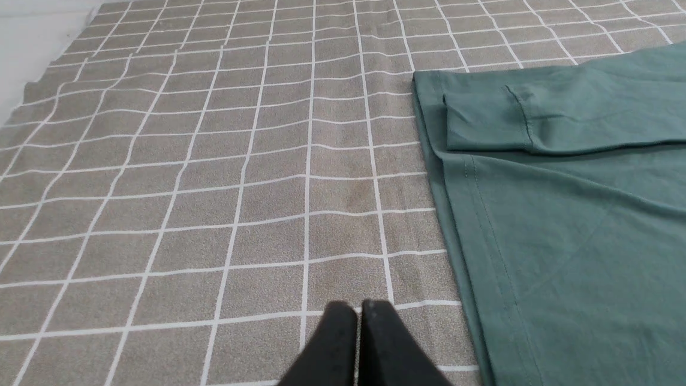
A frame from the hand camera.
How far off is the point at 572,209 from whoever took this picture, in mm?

336 mm

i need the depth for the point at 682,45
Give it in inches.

18.6 in

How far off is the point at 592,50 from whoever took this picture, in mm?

490 mm

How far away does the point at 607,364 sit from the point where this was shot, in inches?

9.9 in

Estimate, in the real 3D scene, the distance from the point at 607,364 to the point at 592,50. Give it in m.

0.332 m

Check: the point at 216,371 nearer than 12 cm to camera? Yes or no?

no

